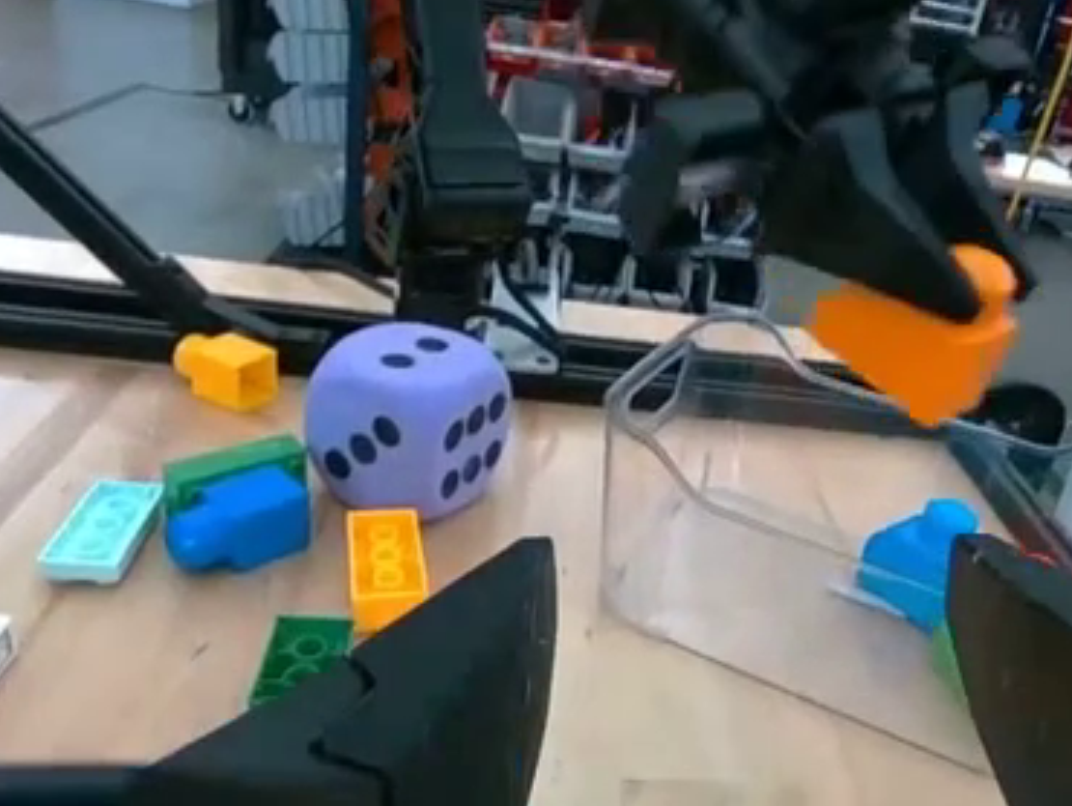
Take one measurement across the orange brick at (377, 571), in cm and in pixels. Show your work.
Real size ~ 3.4 cm
Edges: (347, 573), (423, 569)
Size in the image = sqrt((423 - 347)**2 + (573 - 569)**2) = 76 px
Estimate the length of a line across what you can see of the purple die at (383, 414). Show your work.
Real size ~ 10.2 cm
Edges: (305, 403), (505, 433)
Size in the image = sqrt((505 - 305)**2 + (433 - 403)**2) = 202 px
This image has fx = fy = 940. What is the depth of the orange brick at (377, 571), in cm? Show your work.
Distance from the camera = focal length * real size / size in the image = 940 * 3.4 / 76 = 42.1 cm
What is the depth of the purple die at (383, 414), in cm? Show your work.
Distance from the camera = focal length * real size / size in the image = 940 * 10.2 / 202 = 47.5 cm
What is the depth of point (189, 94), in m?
4.128
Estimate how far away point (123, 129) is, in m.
3.565
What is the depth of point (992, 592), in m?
0.092
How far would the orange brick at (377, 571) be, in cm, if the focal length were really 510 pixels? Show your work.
Distance from the camera = focal length * real size / size in the image = 510 * 3.4 / 76 = 22.8 cm
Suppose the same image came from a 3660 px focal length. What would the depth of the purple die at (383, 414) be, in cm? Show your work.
Distance from the camera = focal length * real size / size in the image = 3660 * 10.2 / 202 = 184.8 cm
